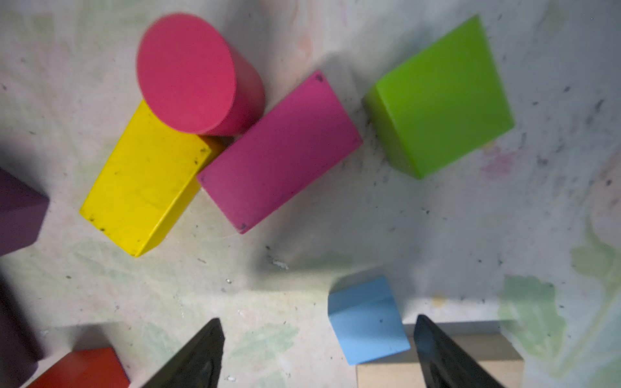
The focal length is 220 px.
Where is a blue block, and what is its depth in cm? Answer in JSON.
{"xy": [363, 311], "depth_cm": 9.5}
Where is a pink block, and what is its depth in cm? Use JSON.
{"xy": [305, 136], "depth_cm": 7.8}
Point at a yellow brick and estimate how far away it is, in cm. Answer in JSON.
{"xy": [145, 188], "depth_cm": 8.7}
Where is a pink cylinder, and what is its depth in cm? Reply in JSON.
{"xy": [201, 86], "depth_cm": 6.3}
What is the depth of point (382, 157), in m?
0.09
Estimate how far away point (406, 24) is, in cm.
8.2
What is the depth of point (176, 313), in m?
0.12
